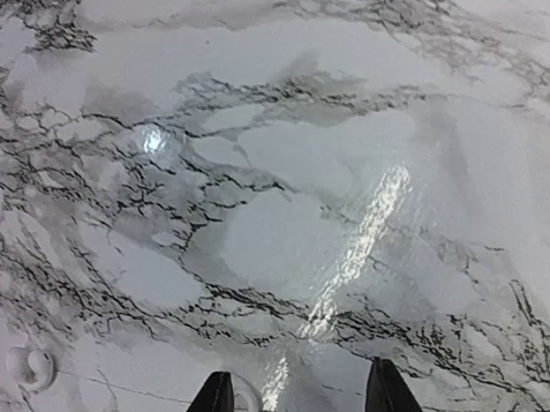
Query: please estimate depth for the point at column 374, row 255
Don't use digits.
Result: One hundred fifty-four millimetres.
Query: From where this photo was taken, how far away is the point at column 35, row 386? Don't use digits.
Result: One hundred sixty-two millimetres.
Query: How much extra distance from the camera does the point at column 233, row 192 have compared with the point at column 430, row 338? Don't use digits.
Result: Thirty-one millimetres.
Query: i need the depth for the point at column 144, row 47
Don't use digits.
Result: Two hundred four millimetres.
